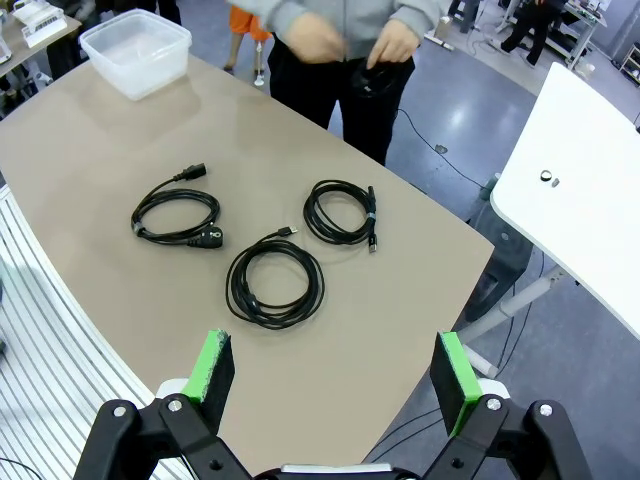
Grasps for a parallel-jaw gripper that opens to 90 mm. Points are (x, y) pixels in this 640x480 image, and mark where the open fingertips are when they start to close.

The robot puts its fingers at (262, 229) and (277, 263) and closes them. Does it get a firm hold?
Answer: Yes

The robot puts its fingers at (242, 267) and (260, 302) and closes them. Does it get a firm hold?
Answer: No

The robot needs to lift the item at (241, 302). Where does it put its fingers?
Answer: [[213, 307], [267, 291]]

